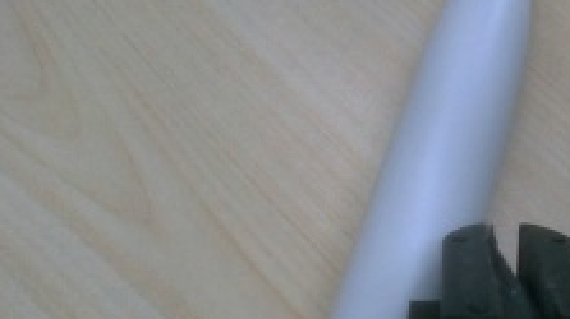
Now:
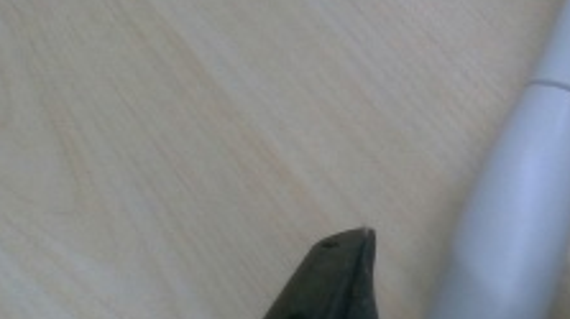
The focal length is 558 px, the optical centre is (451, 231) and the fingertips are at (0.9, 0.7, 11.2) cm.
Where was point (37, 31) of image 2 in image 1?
out of view
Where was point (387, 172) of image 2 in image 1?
[348, 51]
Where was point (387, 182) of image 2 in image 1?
[348, 59]
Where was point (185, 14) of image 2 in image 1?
out of view
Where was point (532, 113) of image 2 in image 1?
out of view
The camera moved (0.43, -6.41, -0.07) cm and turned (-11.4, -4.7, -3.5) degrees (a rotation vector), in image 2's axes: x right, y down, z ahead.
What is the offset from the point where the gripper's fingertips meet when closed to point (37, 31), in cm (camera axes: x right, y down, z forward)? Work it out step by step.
Match in image 1: out of view, so can't triangulate
Depth by eye ≈ 14.6 cm
Right of the camera ≈ -11.0 cm
Down from the camera ≈ -5.3 cm
From the fingertips = (right, down, depth) − fingertips = (-11.0, -5.3, 14.6) − (0.9, 0.7, 11.2) = (-11.9, -6.0, 3.4) cm
Would the fingertips close on that exact spot? no
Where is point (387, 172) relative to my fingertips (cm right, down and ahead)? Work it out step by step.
Match in image 1: (348, 51)
Lens distortion: small
With the camera's turn undone = (348, 51) rotated by (11.4, 4.7, 3.5) degrees = (403, -84)
Shift in y = -84 − 172 = -256 px
Pixels from centre = -84 − 231 = -315 px
Depth = (focal length × move down − pixels from centre × move ahead) ÷ shift = (558 × (-6.41) − (-315) × (-0.07)) ÷ (-256) = (-3576.78 − 22.05) ÷ (-256) = -3598.83 ÷ (-256) = 14.1 cm
Right of the camera = (x − centre x) × depth ÷ focal length = (387 − 451) × 14.1 ÷ 558 = -1.6 cm
Down from the camera = (y − centre y) × depth ÷ focal length = (172 − 231) × 14.1 ÷ 558 = -1.5 cm
From the fingertips = (right, down, depth) − fingertips = (-1.6, -1.5, 14.1) − (0.9, 0.7, 11.2) = (-2.5, -2.2, 2.9) cm
Would the fingertips close on that exact spot? no
